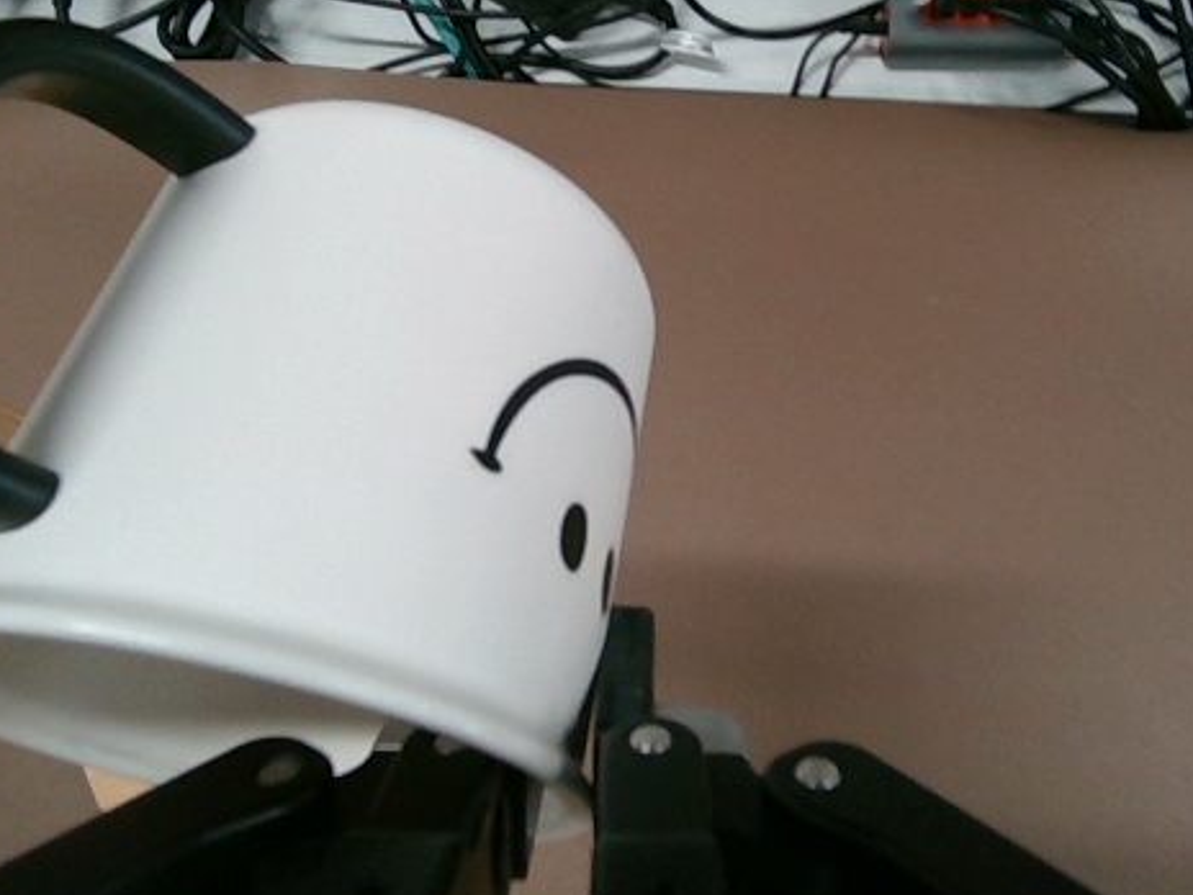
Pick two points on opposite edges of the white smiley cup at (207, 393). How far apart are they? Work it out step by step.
Physical size ~ 10.2 cm
Endpoints: (138, 775), (258, 114)
Size in pixels = sqrt((258 - 138)**2 + (775 - 114)**2) = 672 px
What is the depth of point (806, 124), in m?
0.516
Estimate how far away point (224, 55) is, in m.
0.571
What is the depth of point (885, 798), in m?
0.106
